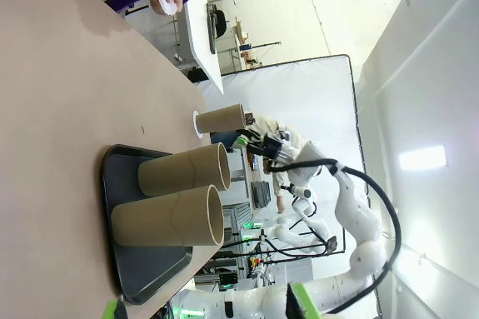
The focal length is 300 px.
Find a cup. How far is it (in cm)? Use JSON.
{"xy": [185, 217], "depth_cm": 38.4}
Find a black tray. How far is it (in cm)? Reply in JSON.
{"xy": [142, 269], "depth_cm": 50.8}
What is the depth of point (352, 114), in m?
3.281
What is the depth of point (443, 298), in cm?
200.2
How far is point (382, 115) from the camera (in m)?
3.461
